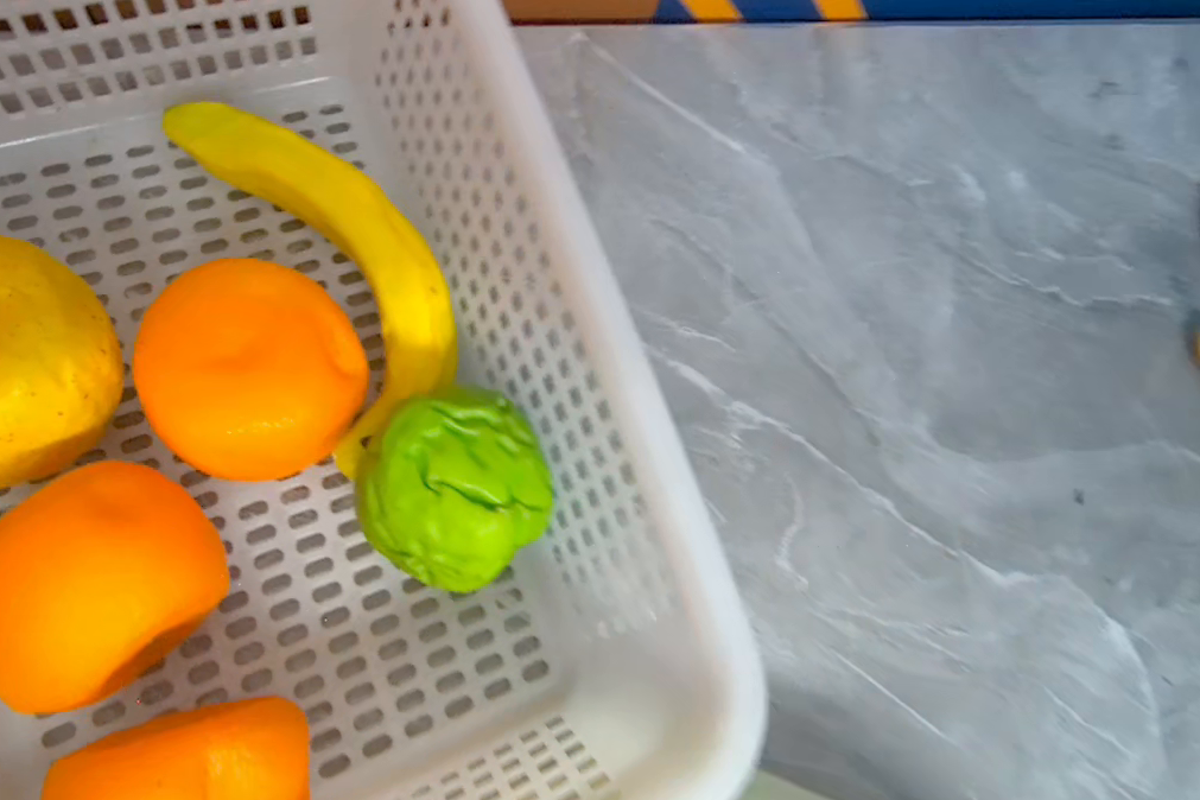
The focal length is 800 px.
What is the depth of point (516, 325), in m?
0.299
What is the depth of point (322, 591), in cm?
31.2
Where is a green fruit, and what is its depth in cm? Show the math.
Pixel: (455, 488)
Opposite edges: (382, 554), (525, 419)
Size in pixels = √((525 − 382)² + (554 − 419)²) = 197 px
Real size ≈ 6.5 cm
Distance = focal length × real size ÷ size in pixels = 800 × 6.5 ÷ 197 = 26.4 cm
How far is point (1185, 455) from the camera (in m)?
0.435
